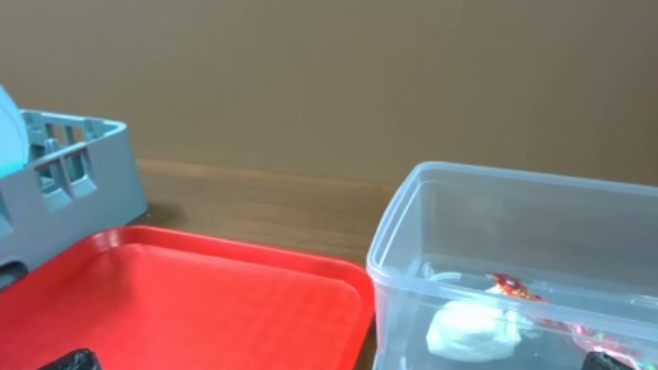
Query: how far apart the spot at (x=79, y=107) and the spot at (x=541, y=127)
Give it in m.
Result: ~0.630 m
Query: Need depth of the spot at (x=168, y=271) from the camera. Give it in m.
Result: ~0.450 m
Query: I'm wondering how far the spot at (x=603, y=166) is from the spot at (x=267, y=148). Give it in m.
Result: ~0.413 m
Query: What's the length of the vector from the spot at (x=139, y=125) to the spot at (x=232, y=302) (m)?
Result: ~0.399 m
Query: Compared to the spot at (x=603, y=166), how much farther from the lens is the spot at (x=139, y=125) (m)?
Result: ~0.155 m
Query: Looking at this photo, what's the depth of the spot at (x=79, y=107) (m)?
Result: ~0.727 m
